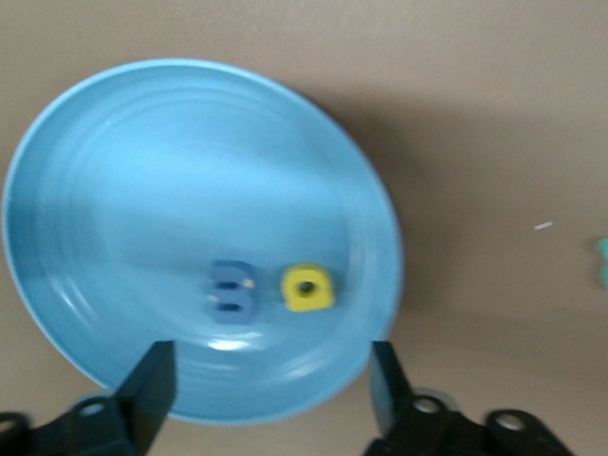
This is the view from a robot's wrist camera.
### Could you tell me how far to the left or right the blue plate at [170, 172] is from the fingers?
In the left-right direction, the blue plate at [170, 172] is displaced from the claw by 5.5 centimeters left.

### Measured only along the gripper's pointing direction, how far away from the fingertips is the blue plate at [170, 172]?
Counting only the direction the gripper points, the blue plate at [170, 172] is ahead of the jaw tips by 5.8 centimeters.

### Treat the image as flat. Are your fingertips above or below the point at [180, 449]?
In the image, the fingertips are above the point at [180, 449].

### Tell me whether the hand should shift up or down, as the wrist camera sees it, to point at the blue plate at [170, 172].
To point straight at the blue plate at [170, 172], the robot's hand shifts in its camera picture up.

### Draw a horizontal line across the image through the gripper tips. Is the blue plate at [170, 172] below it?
No.

